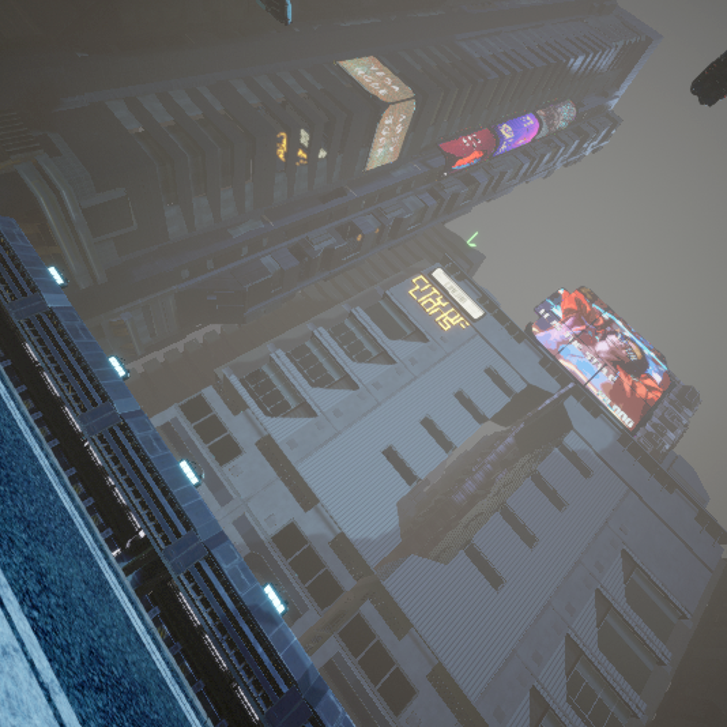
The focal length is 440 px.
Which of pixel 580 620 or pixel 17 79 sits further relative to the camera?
pixel 580 620

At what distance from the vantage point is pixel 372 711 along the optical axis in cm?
3513

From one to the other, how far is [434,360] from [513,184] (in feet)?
137

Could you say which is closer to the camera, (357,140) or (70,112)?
(70,112)

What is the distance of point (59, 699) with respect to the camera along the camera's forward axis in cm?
224

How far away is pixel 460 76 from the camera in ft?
184

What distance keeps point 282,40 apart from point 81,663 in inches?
2175

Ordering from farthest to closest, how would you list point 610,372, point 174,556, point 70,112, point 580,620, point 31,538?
1. point 610,372
2. point 580,620
3. point 70,112
4. point 174,556
5. point 31,538

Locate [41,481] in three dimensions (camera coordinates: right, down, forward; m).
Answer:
(-3.51, 1.28, 4.78)

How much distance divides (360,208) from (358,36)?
62.0 feet

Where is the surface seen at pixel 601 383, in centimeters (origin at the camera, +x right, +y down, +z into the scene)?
(3214, 267, 5859)

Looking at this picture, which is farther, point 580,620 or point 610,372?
point 610,372

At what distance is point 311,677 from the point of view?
14595 mm

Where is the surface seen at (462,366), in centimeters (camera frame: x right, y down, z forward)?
(1240, 42, 5454)

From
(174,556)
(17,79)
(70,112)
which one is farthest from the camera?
(70,112)

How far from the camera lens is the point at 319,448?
44801 mm

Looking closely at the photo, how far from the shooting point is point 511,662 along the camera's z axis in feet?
128

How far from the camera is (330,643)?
36676 mm

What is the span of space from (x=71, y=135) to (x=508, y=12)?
209 ft

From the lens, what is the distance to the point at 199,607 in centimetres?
1429

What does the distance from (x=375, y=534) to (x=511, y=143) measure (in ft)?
211

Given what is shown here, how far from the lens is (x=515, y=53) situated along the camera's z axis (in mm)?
63926

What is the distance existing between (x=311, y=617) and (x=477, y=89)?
64577 millimetres
